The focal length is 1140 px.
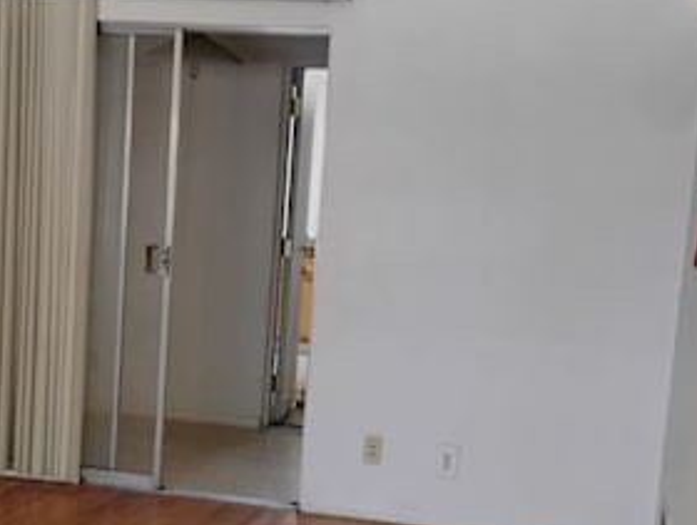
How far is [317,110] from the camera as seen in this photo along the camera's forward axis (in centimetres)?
770

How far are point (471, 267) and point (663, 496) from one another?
1.20m

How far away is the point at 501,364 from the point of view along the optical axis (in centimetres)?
480

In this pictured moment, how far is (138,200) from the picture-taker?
241 inches

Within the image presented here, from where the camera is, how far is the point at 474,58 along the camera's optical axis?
480 centimetres

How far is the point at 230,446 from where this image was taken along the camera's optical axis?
6.21 metres

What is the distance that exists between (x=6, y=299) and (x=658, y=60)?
2940 millimetres

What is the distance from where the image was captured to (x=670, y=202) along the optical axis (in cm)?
468

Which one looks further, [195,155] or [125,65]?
[195,155]

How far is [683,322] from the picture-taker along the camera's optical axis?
435 cm

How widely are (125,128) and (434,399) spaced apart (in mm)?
1859

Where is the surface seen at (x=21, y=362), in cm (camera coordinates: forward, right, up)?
(510, -149, -45)

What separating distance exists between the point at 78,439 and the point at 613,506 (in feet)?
7.78

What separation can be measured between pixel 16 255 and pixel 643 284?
8.90ft

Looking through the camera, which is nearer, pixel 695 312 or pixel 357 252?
pixel 695 312

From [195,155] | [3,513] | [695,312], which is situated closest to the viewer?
[695,312]

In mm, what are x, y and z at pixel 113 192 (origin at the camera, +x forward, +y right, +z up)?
(5309, -1092, 320)

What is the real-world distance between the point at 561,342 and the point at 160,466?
6.43 ft

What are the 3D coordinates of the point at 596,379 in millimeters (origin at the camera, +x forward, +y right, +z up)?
(4732, 1011, -484)

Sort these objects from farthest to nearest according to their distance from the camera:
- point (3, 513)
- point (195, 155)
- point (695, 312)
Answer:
1. point (195, 155)
2. point (3, 513)
3. point (695, 312)

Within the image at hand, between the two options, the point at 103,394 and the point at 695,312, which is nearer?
the point at 695,312

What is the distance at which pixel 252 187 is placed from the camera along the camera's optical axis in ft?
22.4

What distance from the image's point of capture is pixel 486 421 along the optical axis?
4810 millimetres
